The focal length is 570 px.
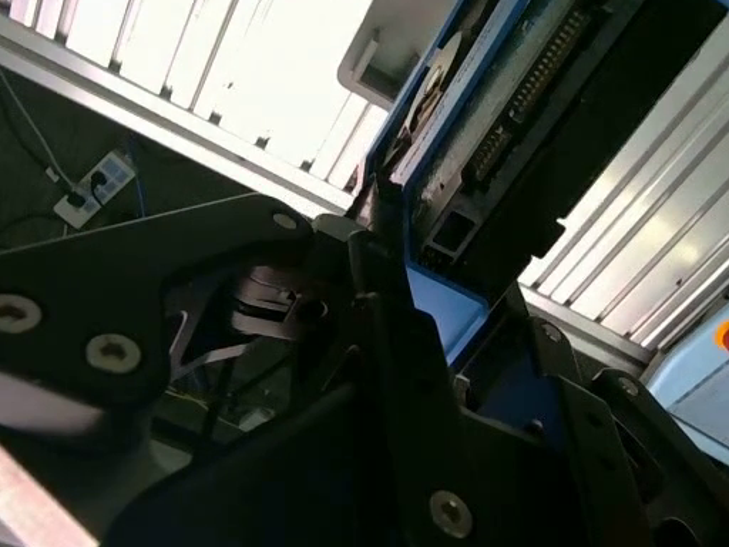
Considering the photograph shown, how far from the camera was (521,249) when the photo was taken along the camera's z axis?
0.13m

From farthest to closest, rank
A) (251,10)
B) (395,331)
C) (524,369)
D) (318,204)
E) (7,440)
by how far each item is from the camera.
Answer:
1. (318,204)
2. (251,10)
3. (524,369)
4. (395,331)
5. (7,440)

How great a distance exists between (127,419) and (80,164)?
1473mm

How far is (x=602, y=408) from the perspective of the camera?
0.10 metres

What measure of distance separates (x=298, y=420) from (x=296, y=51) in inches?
15.50

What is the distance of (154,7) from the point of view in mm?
411

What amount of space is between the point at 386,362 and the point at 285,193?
414mm

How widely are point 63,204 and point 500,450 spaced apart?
1533 millimetres

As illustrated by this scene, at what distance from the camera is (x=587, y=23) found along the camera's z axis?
0.349 ft

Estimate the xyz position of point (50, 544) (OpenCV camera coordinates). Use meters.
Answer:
(-0.035, 0.031, 0.065)

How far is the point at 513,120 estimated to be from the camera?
0.12 m

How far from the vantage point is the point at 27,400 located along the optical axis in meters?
0.07

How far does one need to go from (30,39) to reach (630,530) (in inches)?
19.39

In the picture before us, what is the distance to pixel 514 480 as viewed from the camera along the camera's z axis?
8.3cm

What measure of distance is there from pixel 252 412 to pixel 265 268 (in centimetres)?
168.9

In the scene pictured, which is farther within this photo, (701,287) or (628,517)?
(701,287)

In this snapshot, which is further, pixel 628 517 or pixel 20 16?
pixel 20 16

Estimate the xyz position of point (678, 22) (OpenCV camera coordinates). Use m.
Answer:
(0.058, -0.046, 0.100)

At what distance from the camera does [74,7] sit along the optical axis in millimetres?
413

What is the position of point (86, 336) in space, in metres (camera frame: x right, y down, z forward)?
(-0.034, 0.008, 0.072)

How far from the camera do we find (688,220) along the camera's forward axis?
485 millimetres

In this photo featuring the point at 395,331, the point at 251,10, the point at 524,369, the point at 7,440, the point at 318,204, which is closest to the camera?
the point at 7,440

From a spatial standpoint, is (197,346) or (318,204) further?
(318,204)
